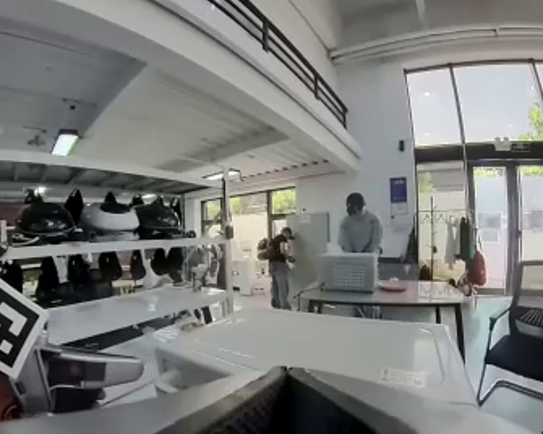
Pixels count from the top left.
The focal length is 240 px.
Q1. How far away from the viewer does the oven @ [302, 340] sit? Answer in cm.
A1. ~34 cm

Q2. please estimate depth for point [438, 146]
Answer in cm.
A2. ~401 cm

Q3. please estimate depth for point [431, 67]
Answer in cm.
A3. ~411 cm

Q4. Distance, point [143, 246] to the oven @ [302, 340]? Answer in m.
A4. ~1.29 m

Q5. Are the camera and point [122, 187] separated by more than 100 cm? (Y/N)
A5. Y

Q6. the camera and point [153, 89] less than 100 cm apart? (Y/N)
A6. N

